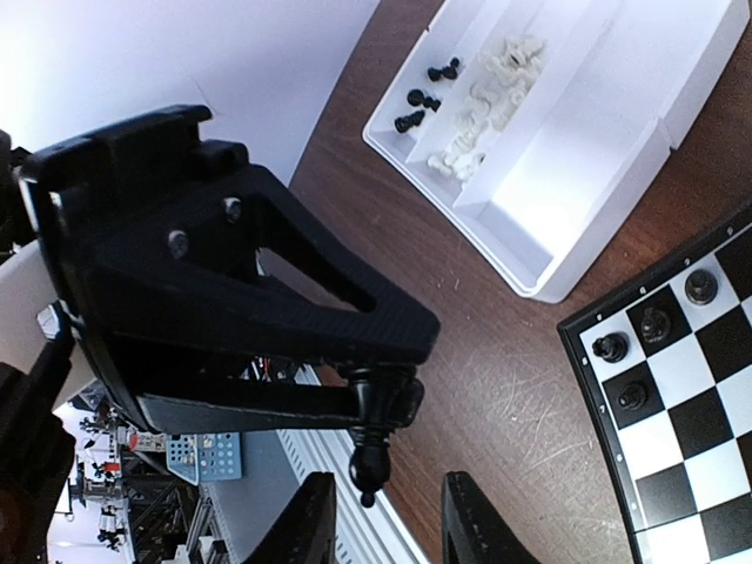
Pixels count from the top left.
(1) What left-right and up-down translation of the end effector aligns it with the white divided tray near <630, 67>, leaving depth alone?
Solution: Right by 17.8 cm, up by 13.8 cm.
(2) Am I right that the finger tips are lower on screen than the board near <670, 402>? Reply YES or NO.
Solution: YES.
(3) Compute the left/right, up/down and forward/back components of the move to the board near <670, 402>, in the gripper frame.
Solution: Right by 15.5 cm, down by 4.3 cm, forward by 6.8 cm.
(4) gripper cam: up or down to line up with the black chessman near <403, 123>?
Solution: Up.
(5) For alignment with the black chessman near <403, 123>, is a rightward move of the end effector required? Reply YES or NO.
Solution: YES.
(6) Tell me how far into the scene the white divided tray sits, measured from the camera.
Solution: Around 22.2 cm.
